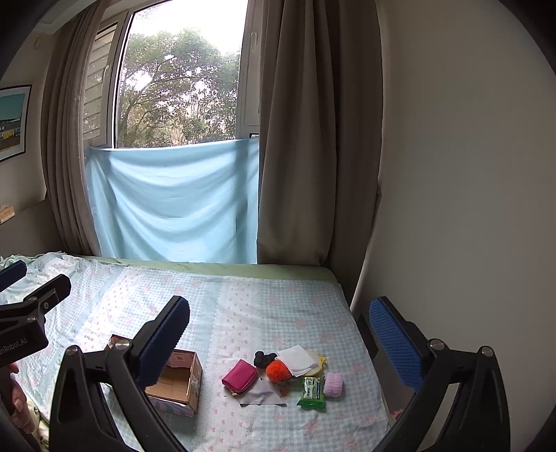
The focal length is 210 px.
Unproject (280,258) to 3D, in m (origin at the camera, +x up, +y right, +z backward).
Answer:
(-0.110, 0.011, -1.127)

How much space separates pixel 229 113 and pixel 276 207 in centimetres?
60.1

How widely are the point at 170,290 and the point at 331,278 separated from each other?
781 mm

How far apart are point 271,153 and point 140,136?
0.866m

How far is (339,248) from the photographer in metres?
1.065

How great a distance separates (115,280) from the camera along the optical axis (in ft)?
2.836

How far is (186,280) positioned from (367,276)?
0.898m

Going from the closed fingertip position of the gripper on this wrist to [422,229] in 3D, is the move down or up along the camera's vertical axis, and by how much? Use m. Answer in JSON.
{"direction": "up", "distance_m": 0.066}

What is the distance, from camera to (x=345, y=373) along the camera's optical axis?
1.821 ft

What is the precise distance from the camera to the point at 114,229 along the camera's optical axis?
47.64 inches

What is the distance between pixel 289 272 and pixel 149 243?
38.04 inches

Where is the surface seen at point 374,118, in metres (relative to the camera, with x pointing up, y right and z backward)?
(0.535, 0.429, -0.780)

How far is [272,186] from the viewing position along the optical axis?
3.093 ft

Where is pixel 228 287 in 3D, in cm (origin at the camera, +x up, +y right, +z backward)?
(-22.3, -22.5, -92.4)

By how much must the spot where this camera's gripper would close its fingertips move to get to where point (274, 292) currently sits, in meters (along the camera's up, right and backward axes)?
(-0.200, -0.023, -0.786)

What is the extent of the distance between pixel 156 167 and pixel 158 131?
22.2 cm

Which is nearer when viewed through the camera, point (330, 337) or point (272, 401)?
point (272, 401)

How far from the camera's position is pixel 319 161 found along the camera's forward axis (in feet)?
2.822

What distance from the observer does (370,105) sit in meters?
0.759

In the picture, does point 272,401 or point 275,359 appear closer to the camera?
point 272,401

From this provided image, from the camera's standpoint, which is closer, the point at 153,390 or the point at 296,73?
the point at 153,390

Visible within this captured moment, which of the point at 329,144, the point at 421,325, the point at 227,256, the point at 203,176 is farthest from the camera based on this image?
the point at 227,256

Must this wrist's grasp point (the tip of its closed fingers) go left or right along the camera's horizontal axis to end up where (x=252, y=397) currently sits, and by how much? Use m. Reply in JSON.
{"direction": "left", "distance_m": 0.078}

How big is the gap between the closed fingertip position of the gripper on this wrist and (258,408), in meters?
0.549

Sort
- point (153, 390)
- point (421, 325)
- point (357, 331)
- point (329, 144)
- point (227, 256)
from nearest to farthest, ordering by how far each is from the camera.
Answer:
point (153, 390)
point (421, 325)
point (357, 331)
point (329, 144)
point (227, 256)

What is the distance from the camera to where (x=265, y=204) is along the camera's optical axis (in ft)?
3.236

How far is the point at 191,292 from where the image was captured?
0.875 metres
